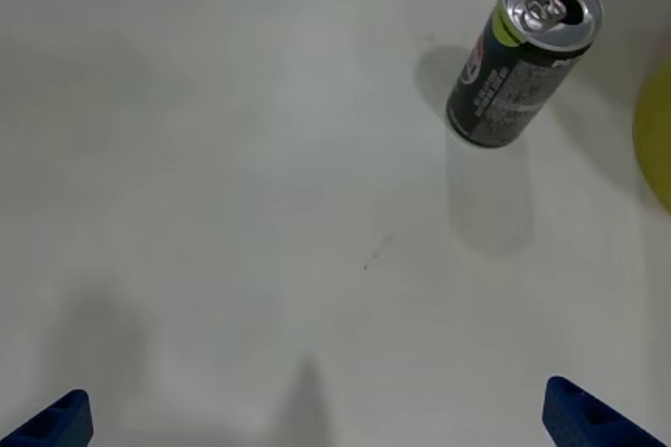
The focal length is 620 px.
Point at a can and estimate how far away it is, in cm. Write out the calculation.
Pixel: (539, 25)
Edge pixels: (480, 37), (562, 79)
Size in pixels = sqrt((562 - 480)**2 + (79 - 37)**2) = 92 px
Actual size ~ 4.8 cm
Depth = focal length * actual size / size in pixels = 620 * 4.8 / 92 = 32.3 cm
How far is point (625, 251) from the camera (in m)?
0.373
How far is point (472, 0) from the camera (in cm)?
43.1
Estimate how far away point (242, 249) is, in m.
0.342
